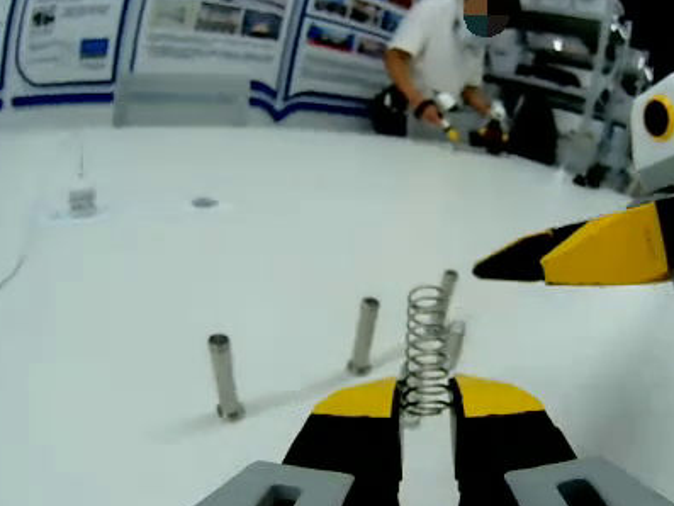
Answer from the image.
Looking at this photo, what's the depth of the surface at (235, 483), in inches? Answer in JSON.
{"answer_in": 2.3}
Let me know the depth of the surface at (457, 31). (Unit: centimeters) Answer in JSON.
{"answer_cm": 122.8}
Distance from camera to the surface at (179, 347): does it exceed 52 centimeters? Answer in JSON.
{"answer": false}
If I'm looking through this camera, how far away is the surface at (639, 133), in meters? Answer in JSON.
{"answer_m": 0.152}
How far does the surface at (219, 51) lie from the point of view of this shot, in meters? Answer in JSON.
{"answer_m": 1.825}
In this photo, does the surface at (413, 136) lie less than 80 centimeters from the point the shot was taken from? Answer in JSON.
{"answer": false}
